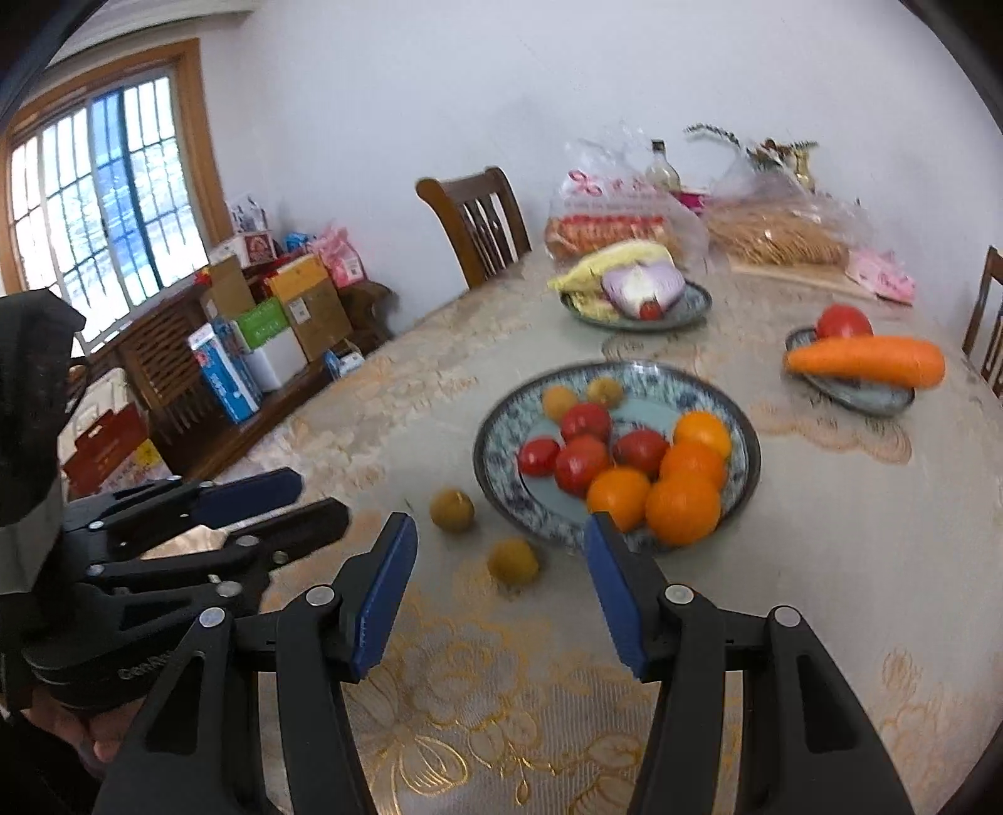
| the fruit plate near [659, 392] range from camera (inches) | 10.5 |
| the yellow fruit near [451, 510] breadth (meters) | 0.025 |
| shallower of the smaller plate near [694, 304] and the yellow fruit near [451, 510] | yellow fruit |
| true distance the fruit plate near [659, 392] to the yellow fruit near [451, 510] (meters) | 0.173 |
